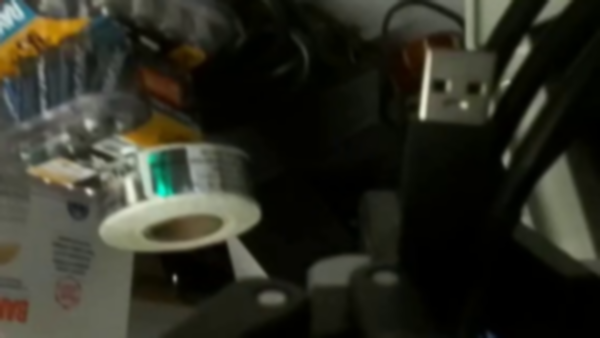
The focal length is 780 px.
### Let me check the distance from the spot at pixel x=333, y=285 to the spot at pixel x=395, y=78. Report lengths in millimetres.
Approx. 249 millimeters.

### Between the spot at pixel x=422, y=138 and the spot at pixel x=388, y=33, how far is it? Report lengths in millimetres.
Approx. 255 millimeters.

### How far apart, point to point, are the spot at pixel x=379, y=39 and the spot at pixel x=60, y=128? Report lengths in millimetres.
Approx. 182 millimeters.

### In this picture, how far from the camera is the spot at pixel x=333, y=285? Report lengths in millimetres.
Approx. 127 millimeters.

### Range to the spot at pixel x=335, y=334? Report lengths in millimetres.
Approx. 117 millimeters.

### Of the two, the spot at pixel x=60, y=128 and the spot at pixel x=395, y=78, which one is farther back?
The spot at pixel x=395, y=78.

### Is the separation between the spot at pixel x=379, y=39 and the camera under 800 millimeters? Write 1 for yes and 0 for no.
1

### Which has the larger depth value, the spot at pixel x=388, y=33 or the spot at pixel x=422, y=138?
The spot at pixel x=388, y=33.

